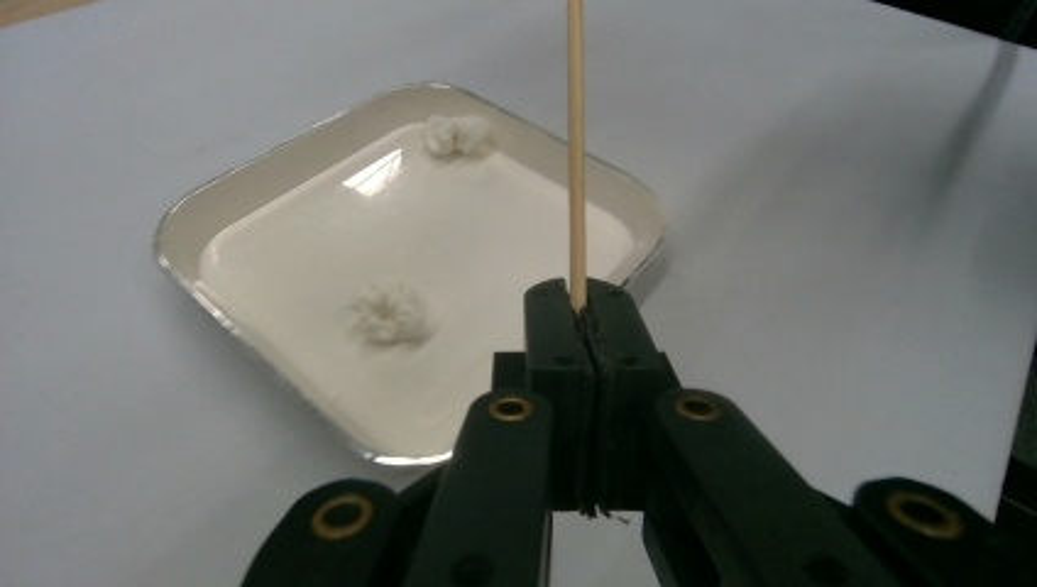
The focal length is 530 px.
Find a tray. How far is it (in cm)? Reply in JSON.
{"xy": [350, 214], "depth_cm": 22.2}
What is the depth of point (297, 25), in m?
0.32
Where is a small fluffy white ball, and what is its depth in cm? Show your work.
Pixel: (387, 306)
Edge pixels: (355, 315), (424, 315)
Size in the image = 424 − 355 = 69 px
True size ≈ 2.3 cm
Depth = focal length × true size / size in the image = 530 × 2.3 / 69 = 17.7 cm
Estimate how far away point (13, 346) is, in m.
0.18
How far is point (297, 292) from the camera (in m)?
0.20
